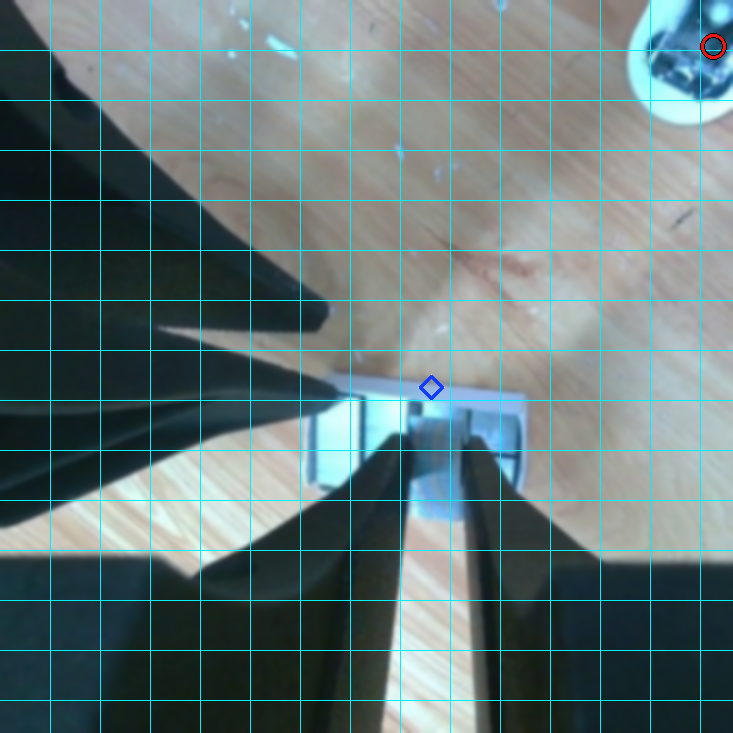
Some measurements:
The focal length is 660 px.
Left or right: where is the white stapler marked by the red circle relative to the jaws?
right
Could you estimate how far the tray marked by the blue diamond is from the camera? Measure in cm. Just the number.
17.4
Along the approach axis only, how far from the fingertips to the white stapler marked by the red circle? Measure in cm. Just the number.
5.6
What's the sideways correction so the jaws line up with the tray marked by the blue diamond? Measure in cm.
left by 0.2
